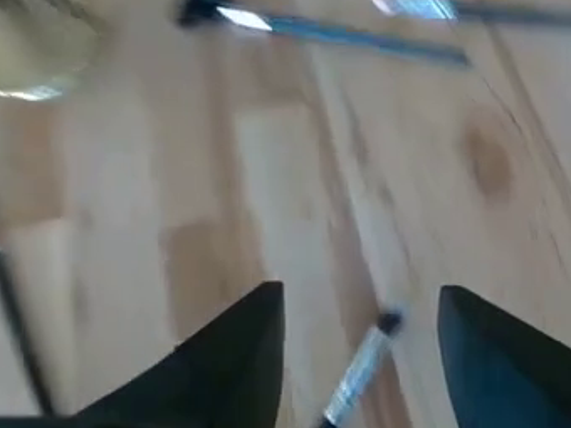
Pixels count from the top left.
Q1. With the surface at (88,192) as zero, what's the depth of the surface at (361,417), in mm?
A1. approx. -53 mm

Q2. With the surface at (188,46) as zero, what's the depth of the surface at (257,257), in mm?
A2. approx. -46 mm

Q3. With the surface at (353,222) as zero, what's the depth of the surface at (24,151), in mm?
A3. approx. 38 mm

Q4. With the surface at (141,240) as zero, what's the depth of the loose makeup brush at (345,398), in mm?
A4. approx. -38 mm

